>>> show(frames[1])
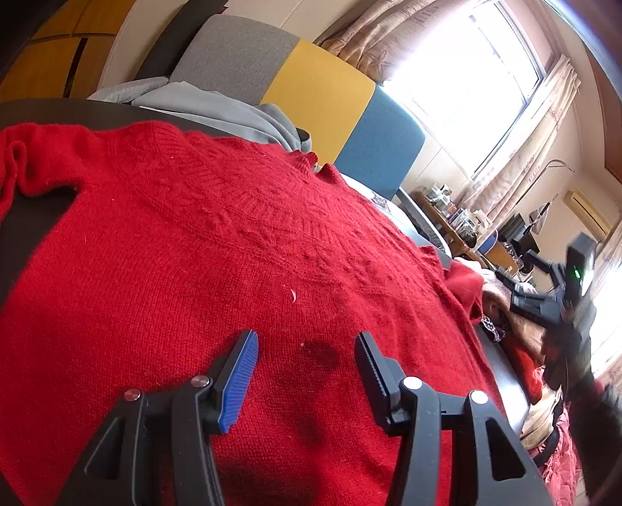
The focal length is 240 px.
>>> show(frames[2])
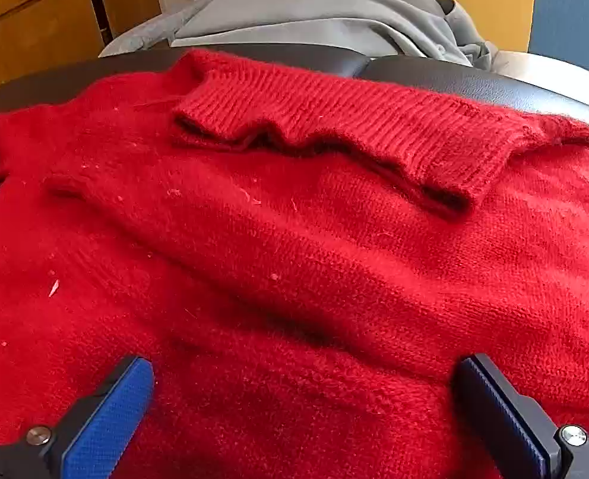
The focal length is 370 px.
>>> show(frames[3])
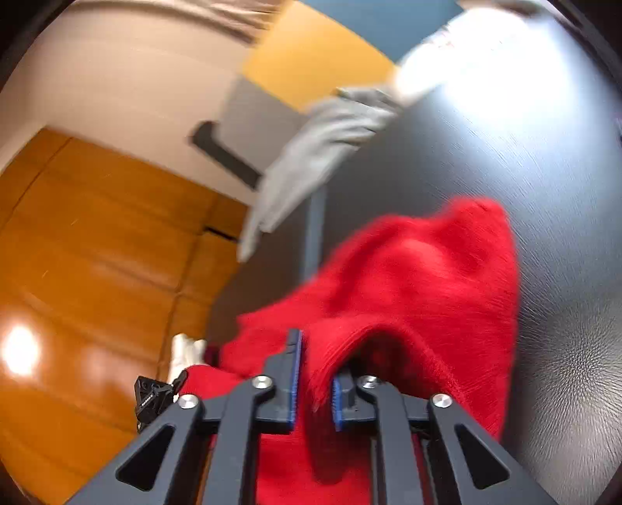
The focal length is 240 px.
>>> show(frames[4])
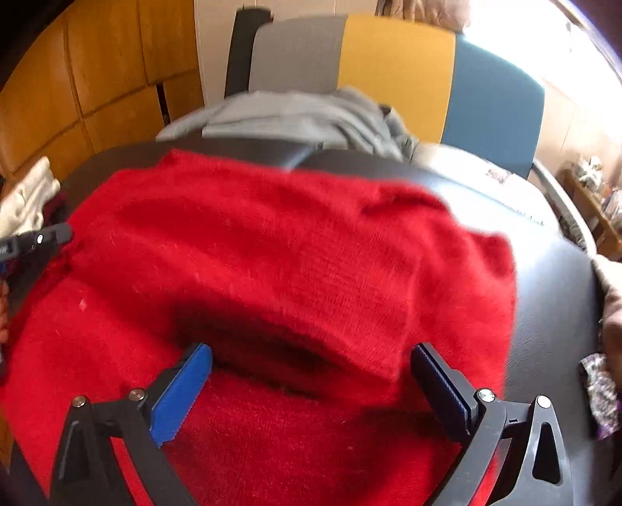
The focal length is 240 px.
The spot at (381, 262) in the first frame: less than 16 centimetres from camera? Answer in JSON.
{"value": false}
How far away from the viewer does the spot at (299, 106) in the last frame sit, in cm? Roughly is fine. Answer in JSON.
{"value_cm": 56}
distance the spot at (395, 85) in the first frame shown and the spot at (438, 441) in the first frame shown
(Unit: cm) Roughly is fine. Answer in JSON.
{"value_cm": 145}
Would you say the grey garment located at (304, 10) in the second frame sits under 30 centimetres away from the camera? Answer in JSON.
{"value": false}
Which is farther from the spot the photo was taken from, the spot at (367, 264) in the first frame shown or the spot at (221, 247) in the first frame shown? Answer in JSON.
{"value": "spot at (367, 264) in the first frame shown"}
